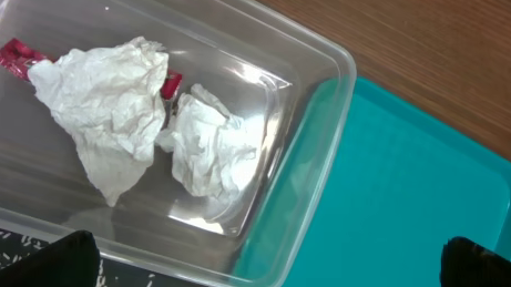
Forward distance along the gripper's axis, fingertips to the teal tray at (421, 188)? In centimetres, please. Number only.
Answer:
25.7
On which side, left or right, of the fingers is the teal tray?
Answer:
right
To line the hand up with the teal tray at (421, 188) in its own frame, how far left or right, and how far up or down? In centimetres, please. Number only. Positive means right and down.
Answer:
[16.8, 16.9]
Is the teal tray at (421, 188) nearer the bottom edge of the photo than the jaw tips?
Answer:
no
